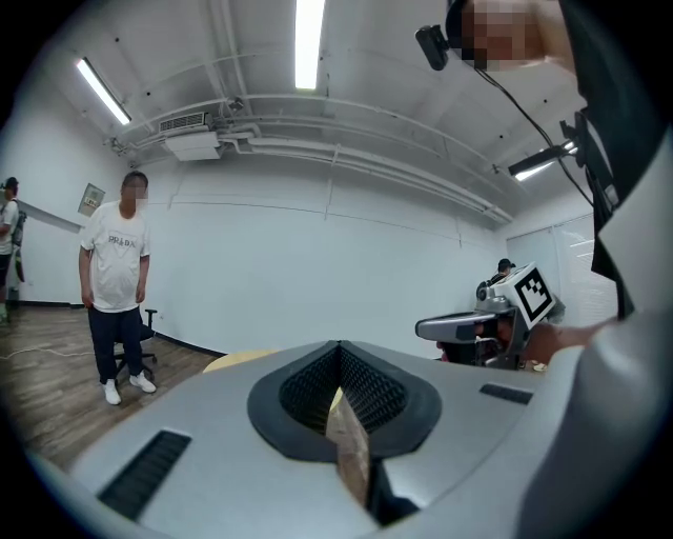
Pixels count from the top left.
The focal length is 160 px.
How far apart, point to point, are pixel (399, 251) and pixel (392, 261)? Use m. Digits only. 0.200
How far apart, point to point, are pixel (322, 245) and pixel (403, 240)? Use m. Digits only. 1.226
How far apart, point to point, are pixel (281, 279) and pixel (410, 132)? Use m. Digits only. 3.153
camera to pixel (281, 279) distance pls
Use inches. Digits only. 76.2
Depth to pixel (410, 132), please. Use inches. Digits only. 82.9
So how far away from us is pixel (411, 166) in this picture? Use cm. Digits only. 185.7
